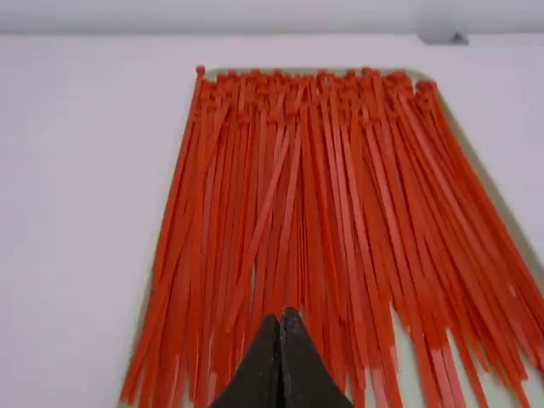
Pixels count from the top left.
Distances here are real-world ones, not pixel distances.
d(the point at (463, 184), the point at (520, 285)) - 9.1cm
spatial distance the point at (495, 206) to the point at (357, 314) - 15.5cm
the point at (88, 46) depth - 43.5cm
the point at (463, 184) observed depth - 27.4cm
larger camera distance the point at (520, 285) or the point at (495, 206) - the point at (495, 206)
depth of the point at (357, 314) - 20.1cm
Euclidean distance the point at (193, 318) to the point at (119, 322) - 4.7cm
